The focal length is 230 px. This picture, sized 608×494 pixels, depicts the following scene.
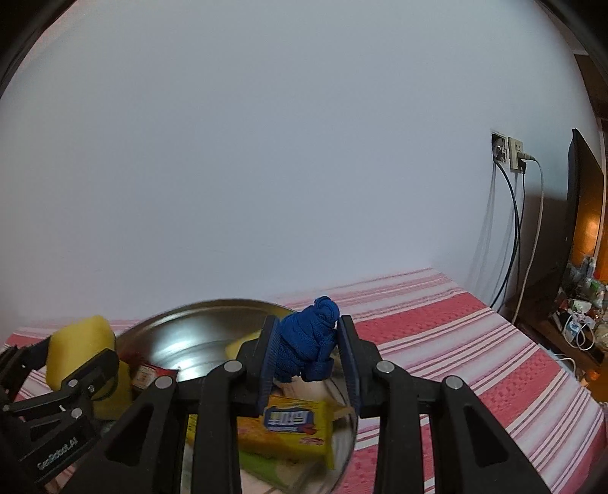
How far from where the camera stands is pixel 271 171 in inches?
12.60

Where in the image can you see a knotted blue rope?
(308, 338)

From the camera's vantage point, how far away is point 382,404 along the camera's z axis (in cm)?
6.6

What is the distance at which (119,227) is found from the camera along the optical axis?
0.977 feet

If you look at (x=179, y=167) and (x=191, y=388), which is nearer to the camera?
(x=191, y=388)

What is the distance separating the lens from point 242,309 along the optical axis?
0.266 metres

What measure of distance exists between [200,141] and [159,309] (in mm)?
296

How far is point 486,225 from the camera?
0.439 m

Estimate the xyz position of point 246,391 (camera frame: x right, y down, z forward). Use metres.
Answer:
(-0.021, 0.048, 0.072)

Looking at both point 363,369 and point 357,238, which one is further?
point 357,238

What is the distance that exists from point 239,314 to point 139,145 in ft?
0.972

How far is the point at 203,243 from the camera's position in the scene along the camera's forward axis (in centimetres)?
33.9

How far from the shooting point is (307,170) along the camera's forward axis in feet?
1.082

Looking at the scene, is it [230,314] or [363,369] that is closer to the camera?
[363,369]

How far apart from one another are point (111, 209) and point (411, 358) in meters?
0.485

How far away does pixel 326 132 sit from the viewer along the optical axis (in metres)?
0.312

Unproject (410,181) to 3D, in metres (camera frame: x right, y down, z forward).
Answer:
(0.184, -0.133, 0.366)

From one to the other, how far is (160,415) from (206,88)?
0.370 meters
